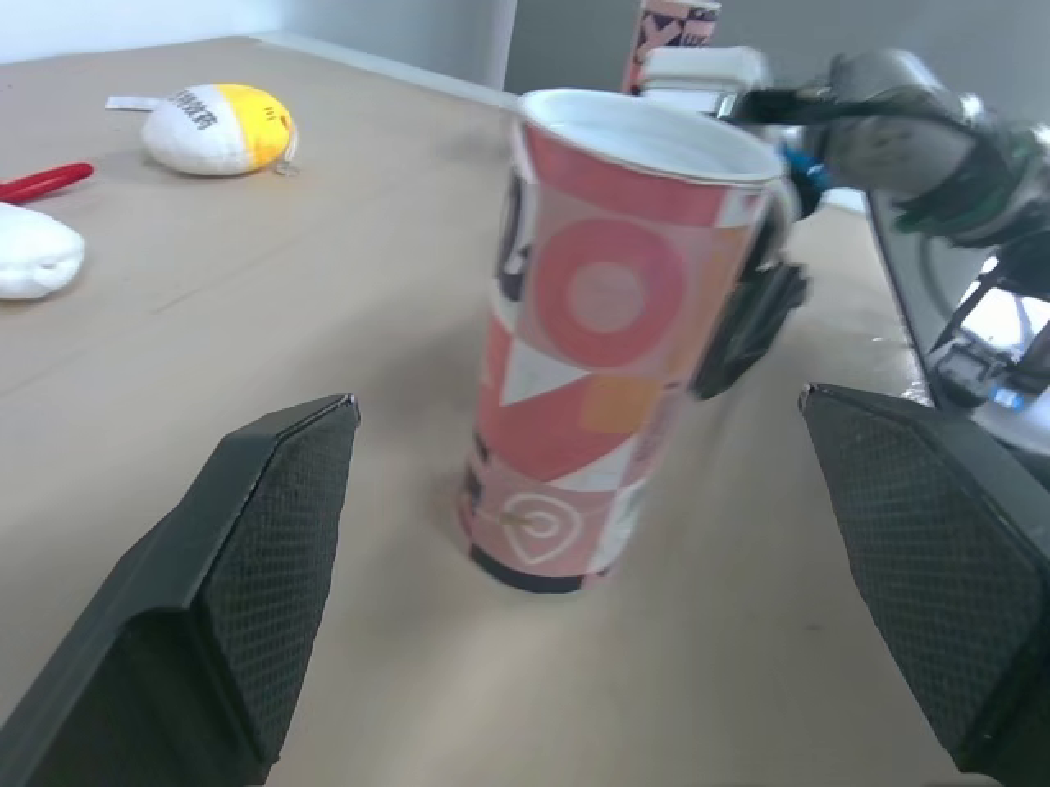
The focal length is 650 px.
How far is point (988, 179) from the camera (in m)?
0.314
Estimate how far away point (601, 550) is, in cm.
20.8
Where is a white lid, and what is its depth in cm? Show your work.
Location: (676, 146)
Opposite edges: (521, 100), (781, 174)
Span in the image = √((781 - 521)² + (174 - 100)²) = 270 px
Real span ≈ 6.5 cm
Distance from the camera = focal length × real span / span in the image = 650 × 6.5 / 270 = 15.6 cm
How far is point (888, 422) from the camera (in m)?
0.079
